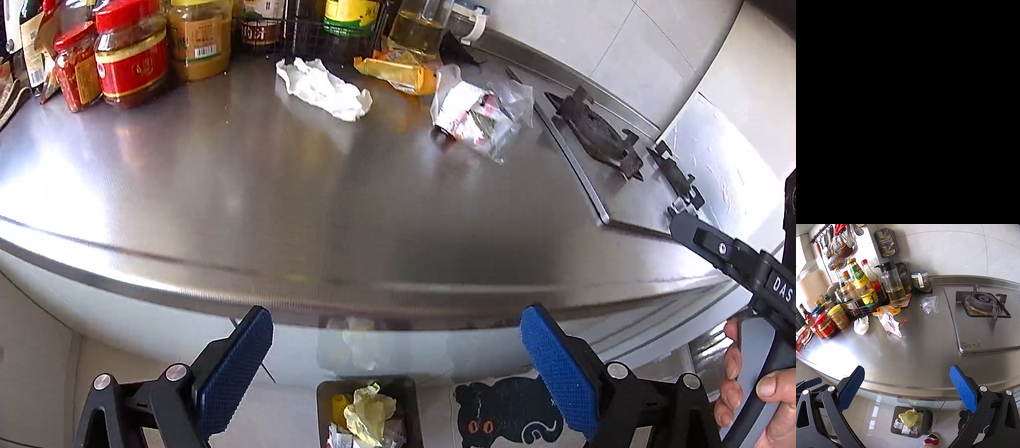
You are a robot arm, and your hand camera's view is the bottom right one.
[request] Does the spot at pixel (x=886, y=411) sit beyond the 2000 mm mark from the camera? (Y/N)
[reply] N
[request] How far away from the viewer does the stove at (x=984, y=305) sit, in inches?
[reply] It's 11.1 in away.
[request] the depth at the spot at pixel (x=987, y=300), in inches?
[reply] About 11.8 in.
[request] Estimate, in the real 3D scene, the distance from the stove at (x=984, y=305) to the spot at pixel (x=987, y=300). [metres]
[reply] 0.049 m or so.
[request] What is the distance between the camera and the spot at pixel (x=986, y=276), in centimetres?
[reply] I'd estimate 44.0 cm.
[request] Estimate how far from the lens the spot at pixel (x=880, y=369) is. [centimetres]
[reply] The depth is 24.5 cm.
